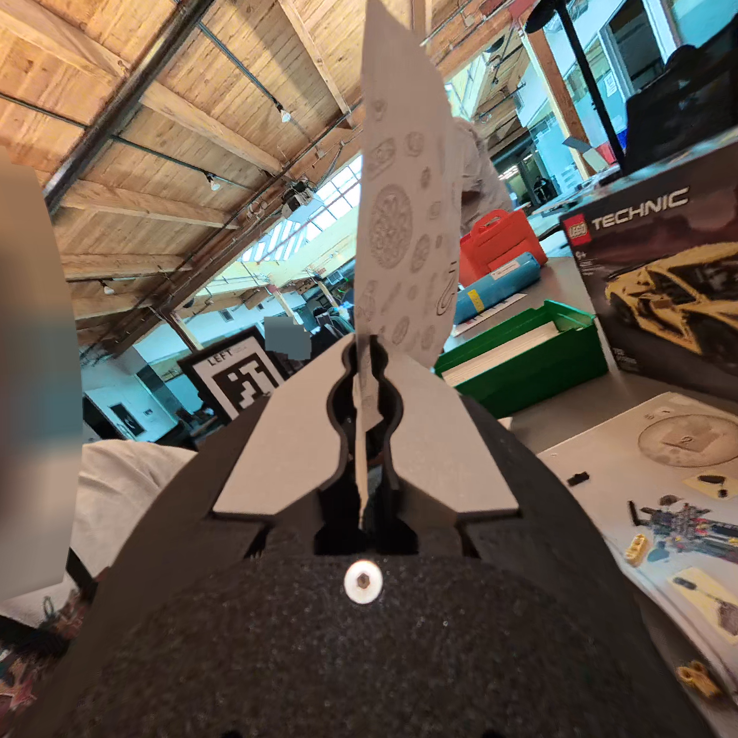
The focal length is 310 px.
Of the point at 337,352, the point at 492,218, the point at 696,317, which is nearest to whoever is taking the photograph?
the point at 337,352

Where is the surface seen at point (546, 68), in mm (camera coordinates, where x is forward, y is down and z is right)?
(4089, -3972, 2342)

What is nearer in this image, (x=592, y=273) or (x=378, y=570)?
(x=378, y=570)

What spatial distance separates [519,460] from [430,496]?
25mm

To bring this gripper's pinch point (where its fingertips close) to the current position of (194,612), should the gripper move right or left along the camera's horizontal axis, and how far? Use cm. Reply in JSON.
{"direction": "left", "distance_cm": 2.5}

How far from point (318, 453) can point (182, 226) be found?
5984 millimetres

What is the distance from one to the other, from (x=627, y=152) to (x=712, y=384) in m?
1.439

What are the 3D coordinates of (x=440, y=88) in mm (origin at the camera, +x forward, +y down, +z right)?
(112, -102, 26)

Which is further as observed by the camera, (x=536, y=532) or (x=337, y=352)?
(x=337, y=352)

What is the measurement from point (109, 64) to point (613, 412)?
3.475 meters

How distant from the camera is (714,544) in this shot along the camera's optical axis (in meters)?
0.229

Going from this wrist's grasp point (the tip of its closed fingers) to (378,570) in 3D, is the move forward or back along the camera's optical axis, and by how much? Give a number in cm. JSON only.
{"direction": "back", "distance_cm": 10.1}

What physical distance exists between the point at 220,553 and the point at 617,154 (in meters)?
3.189

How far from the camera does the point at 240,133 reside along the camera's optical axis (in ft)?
12.519

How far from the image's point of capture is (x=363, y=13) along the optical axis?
3281 millimetres

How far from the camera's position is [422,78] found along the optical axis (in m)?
0.106

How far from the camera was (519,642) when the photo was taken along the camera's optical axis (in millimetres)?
43

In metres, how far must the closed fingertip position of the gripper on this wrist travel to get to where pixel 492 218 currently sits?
1.442

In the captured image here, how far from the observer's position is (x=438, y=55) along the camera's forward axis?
4.188 metres

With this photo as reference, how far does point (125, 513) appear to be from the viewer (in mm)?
380

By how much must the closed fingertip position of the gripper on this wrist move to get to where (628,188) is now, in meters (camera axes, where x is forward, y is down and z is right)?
(0.173, -0.175, 0.273)

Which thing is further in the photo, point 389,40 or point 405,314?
point 405,314

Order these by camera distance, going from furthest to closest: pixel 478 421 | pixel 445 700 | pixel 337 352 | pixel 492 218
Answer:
pixel 492 218, pixel 337 352, pixel 478 421, pixel 445 700

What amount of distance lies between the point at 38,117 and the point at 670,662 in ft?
13.391

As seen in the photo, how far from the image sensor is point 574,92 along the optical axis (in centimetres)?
479.4

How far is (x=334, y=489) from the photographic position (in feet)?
0.230

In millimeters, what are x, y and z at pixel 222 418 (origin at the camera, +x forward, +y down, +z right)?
(755, 119, -357)
